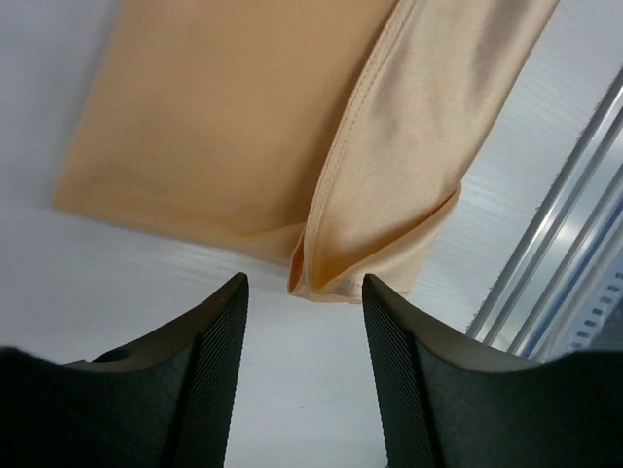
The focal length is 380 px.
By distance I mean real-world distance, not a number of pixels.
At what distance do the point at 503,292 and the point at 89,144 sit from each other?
0.859ft

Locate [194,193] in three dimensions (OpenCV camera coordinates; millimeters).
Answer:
(-53, -19, 171)

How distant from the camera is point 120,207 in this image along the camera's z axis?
0.164 m

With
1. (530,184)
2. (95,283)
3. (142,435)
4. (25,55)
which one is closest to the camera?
(142,435)

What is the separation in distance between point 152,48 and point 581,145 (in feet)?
0.825

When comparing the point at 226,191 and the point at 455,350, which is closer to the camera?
the point at 455,350

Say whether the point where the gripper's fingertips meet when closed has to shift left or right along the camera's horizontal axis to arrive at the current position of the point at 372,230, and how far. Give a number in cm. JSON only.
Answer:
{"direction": "right", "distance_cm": 3.4}

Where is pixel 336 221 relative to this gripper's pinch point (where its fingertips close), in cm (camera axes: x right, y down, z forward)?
(1.5, -2.5, 4.1)

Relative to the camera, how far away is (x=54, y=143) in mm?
148

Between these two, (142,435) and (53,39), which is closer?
(142,435)

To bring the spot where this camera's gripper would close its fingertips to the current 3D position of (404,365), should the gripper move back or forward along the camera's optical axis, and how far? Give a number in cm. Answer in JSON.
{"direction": "back", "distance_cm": 5.3}

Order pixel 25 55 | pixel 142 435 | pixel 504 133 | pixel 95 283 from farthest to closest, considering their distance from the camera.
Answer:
pixel 504 133 > pixel 95 283 > pixel 25 55 > pixel 142 435

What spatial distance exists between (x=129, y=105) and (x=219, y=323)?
9.9 centimetres

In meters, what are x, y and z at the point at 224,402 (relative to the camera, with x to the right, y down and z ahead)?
(-0.027, 0.050, 0.115)

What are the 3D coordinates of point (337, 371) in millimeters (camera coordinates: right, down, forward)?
(16, 86, 242)

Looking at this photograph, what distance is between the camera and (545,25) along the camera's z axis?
20.0 cm

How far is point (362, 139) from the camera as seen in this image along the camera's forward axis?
18.4 cm

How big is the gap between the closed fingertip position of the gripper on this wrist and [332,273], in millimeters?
46

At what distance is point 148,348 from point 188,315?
24 mm

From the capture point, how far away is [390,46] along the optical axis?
173 millimetres

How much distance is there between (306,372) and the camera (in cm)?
23.4

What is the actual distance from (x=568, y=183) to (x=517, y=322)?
0.345 feet

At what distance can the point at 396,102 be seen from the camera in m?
0.182

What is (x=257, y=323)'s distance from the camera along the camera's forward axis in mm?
210

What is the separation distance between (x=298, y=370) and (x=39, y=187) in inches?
6.42

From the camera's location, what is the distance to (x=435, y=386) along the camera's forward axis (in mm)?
72

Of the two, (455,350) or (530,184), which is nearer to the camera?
(455,350)
